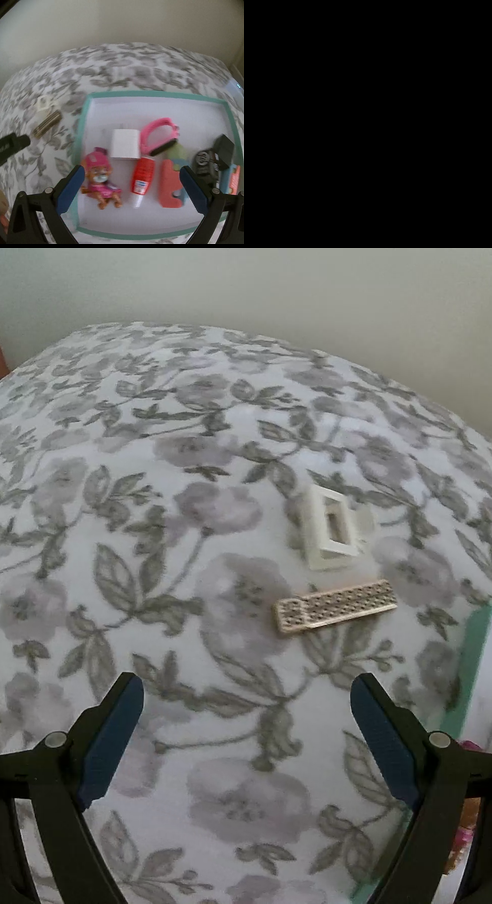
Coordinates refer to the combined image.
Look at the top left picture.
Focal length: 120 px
(1) Tell me if the teal-rimmed white tray at (166, 95) is nearer to the camera than 30 centimetres.
Solution: yes
(2) What's the camera's distance to the clip at (47, 123) in cm? Tell me briefly.
Solution: The clip at (47, 123) lies at roughly 21.0 centimetres from the camera.
(3) Estimate how far from the lens the point at (212, 84) is. I need it in cm. Tell me briefly.
Solution: The point at (212, 84) sits 23.4 centimetres from the camera.
